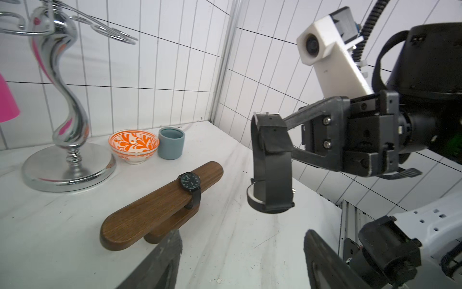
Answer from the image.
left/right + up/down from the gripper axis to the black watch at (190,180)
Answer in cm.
9.9 cm to the left, then 12.0 cm down.
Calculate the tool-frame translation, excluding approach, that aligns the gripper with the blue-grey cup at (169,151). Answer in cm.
20.9 cm to the left, then 14.6 cm down.
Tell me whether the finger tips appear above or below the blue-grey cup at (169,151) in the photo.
Below.
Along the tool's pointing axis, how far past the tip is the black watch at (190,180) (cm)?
20.2 cm.
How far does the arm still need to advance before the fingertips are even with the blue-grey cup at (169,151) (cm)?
36.3 cm.
